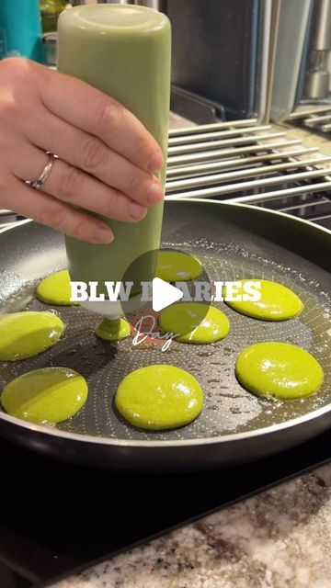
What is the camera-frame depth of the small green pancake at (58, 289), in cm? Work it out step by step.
Edge pixels: (35, 290), (71, 290)
Real span across the line of sight ~ 4.4 cm
Span in the image = 71 - 35 = 36 px
Focal length ~ 600 px
Depth = focal length * real span / span in the image = 600 * 4.4 / 36 = 73.3 cm
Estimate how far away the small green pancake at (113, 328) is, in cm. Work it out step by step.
Edge pixels: (95, 330), (130, 330)
Real span across the line of sight ~ 4.0 cm
Span in the image = 130 - 95 = 35 px
Depth = focal length * real span / span in the image = 600 * 4.0 / 35 = 68.6 cm
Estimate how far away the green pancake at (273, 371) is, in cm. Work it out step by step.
Edge pixels: (234, 367), (323, 376)
Real span across the line of sight ~ 9.0 cm
Span in the image = sqrt((323 - 234)**2 + (376 - 367)**2) = 89 px
Depth = focal length * real span / span in the image = 600 * 9.0 / 89 = 60.7 cm
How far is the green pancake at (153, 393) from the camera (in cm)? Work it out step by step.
Edge pixels: (114, 397), (203, 397)
Real span across the line of sight ~ 8.3 cm
Span in the image = 203 - 114 = 89 px
Depth = focal length * real span / span in the image = 600 * 8.3 / 89 = 56.0 cm
